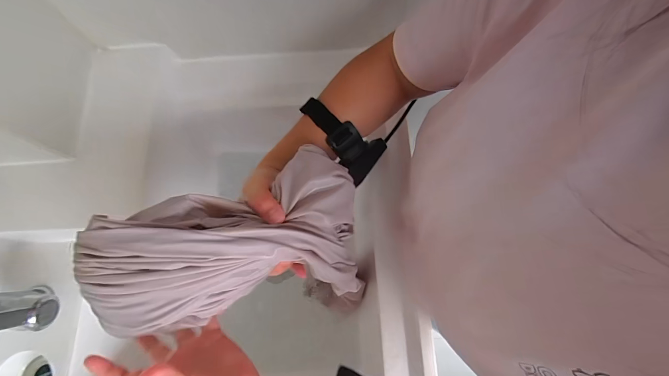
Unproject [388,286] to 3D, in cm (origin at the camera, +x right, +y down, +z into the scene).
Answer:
(7.0, 12.8, 39.2)

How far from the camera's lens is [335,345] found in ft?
1.606

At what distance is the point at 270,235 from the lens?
10.01 inches

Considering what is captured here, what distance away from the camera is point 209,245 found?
232mm

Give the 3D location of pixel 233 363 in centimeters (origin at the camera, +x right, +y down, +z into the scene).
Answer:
(-9.9, 17.2, 29.6)

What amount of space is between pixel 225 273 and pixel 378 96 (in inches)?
9.41

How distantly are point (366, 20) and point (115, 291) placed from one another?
42.6 centimetres

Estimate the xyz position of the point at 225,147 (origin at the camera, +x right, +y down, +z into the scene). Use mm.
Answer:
(-208, -77, 576)

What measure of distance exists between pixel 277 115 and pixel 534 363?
1.421 feet

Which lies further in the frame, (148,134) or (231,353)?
(148,134)

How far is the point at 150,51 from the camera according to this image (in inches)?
18.01

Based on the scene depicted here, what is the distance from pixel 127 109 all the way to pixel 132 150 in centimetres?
6.8

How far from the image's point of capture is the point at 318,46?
46.8 centimetres

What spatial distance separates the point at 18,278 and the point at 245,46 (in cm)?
44.5

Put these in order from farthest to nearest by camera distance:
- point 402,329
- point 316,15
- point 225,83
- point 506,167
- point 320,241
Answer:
point 225,83 → point 316,15 → point 402,329 → point 320,241 → point 506,167

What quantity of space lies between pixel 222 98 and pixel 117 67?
0.161 meters

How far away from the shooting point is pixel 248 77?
476 mm

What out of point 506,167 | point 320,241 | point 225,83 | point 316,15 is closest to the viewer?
point 506,167

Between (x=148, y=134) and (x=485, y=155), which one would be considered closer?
(x=485, y=155)

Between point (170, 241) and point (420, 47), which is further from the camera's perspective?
point (420, 47)

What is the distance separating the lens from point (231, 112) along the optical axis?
48.4 cm

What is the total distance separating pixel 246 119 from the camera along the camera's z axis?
0.500m

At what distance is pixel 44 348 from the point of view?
0.400 metres
